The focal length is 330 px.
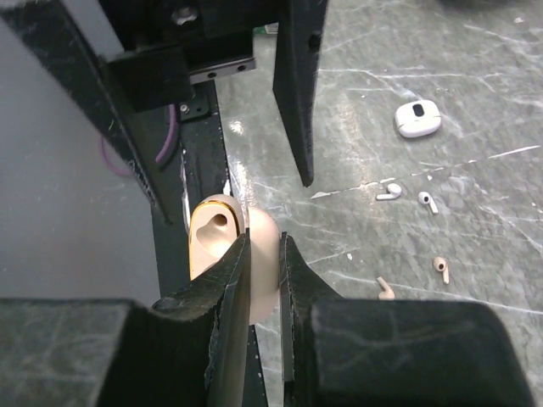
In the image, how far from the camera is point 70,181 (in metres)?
0.504

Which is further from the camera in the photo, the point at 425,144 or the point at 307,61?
the point at 425,144

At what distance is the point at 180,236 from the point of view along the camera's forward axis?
0.451 m

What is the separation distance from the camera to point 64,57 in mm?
134

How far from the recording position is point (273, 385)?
0.395m

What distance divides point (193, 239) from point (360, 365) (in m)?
0.128

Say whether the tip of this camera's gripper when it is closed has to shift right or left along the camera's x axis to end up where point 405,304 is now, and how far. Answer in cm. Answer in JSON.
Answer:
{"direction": "right", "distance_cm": 1.8}

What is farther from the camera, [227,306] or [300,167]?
[300,167]

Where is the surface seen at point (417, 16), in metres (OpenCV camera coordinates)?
(0.202, -0.267, 0.475)

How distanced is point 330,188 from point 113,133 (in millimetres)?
316

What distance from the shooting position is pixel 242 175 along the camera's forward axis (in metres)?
0.463

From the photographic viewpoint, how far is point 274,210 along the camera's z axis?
44.4cm

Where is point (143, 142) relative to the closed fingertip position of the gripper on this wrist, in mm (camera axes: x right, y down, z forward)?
(-66, -50, 28)

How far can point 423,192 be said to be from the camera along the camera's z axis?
407mm

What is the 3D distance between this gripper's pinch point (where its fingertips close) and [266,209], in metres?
0.297

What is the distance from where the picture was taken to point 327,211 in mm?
433

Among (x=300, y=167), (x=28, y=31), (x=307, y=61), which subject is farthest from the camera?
(x=300, y=167)

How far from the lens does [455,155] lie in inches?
16.64

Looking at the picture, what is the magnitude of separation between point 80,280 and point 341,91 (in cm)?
45.2

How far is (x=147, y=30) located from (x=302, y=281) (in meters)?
0.143

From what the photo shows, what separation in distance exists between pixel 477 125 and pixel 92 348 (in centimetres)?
49.5

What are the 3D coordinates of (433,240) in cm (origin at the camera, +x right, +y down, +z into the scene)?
(19.0, 4.7, 40.4)

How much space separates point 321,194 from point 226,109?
0.191m

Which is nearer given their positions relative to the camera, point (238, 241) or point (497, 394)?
point (497, 394)

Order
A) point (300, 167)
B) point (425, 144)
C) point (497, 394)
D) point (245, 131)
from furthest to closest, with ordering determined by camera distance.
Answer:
point (245, 131), point (425, 144), point (300, 167), point (497, 394)

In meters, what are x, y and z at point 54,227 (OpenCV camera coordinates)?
(-0.330, 0.038, 0.490)

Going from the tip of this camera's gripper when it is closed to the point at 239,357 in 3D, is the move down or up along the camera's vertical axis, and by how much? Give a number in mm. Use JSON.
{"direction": "down", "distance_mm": 28}
